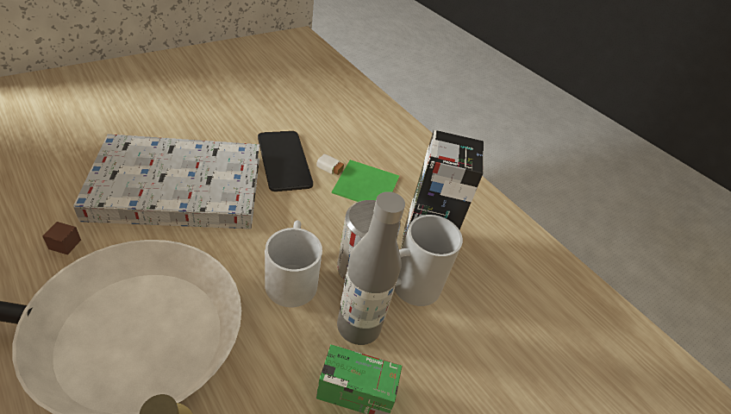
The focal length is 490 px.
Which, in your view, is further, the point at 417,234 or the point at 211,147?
the point at 211,147

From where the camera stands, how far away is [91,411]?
1.716 feet

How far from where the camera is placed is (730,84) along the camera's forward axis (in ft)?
6.93

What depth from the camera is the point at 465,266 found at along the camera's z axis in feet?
2.50

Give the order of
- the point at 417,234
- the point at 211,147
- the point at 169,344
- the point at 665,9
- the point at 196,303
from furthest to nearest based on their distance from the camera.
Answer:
the point at 665,9
the point at 211,147
the point at 417,234
the point at 196,303
the point at 169,344

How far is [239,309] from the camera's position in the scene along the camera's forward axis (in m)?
0.60

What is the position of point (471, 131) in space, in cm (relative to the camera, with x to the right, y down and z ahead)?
(49.2, -35.2, 230.0)

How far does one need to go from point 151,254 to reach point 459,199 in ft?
1.36

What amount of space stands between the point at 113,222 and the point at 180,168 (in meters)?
0.13

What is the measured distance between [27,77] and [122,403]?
0.71m

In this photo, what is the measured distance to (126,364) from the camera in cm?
57.2

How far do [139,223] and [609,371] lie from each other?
27.27 inches

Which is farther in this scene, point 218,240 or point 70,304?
point 218,240

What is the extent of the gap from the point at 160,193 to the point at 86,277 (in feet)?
0.53

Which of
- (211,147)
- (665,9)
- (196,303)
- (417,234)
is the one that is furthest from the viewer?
(665,9)

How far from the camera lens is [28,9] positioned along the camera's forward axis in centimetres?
88.0

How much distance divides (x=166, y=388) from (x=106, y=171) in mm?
361

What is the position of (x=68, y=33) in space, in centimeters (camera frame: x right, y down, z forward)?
(-56.8, -33.2, 94.3)

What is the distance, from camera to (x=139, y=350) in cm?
58.6

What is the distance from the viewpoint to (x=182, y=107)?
3.078ft

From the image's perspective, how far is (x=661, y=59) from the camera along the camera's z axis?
228.4 cm

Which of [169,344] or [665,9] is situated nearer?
[169,344]

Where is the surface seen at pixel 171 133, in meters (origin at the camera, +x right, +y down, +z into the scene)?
(-0.345, -0.132, 0.880)
